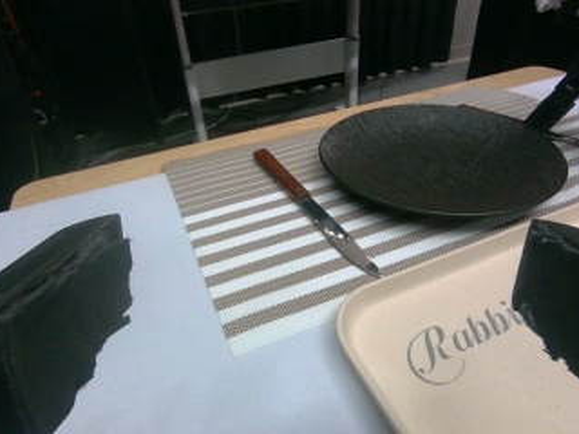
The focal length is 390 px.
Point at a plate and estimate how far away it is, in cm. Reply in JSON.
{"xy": [442, 160], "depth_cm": 36.7}
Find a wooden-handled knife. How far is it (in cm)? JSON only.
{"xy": [312, 208], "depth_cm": 32.5}
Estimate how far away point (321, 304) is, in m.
0.248
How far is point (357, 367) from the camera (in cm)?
19.7
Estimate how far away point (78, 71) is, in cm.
160.2
